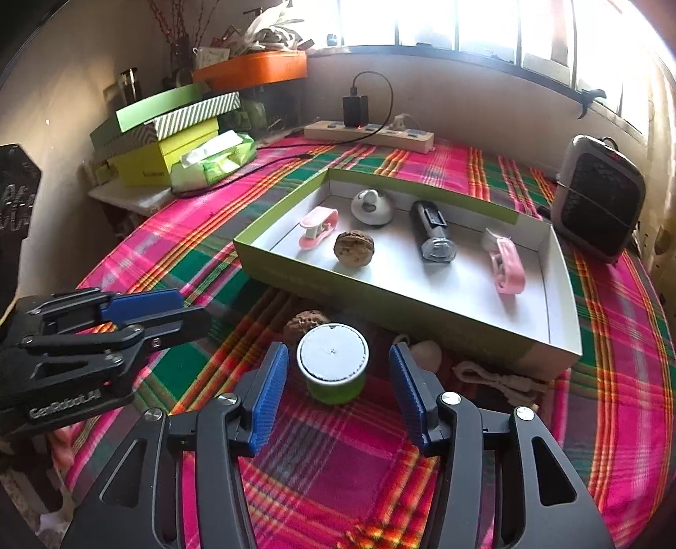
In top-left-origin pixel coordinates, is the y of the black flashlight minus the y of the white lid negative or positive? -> Negative.
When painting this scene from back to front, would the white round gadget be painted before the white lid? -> Yes.
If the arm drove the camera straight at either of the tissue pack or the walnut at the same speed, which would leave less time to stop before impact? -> The walnut.
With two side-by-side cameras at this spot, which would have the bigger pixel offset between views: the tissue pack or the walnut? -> The walnut.
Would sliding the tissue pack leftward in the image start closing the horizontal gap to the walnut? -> No.
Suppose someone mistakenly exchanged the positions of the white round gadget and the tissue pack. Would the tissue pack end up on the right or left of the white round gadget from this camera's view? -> Right.
